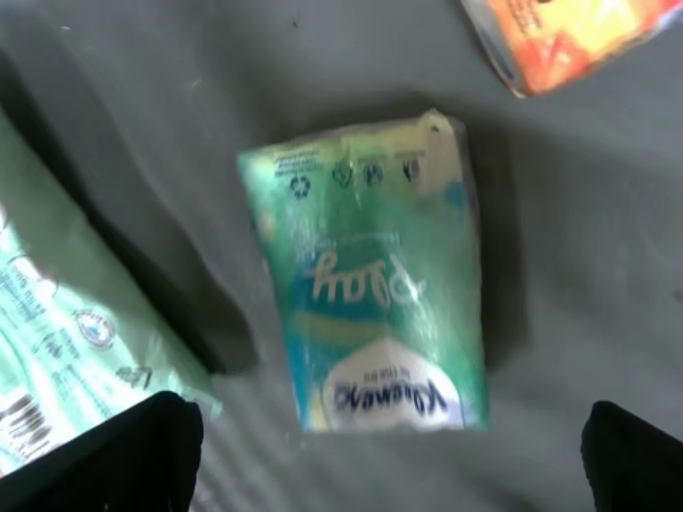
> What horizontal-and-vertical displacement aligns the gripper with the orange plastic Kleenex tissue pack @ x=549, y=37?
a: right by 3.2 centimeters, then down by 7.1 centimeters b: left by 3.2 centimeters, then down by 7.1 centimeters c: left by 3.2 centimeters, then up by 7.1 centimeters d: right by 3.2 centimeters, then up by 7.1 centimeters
d: right by 3.2 centimeters, then up by 7.1 centimeters
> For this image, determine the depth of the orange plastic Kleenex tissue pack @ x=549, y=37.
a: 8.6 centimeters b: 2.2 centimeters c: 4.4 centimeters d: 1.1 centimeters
a: 8.6 centimeters
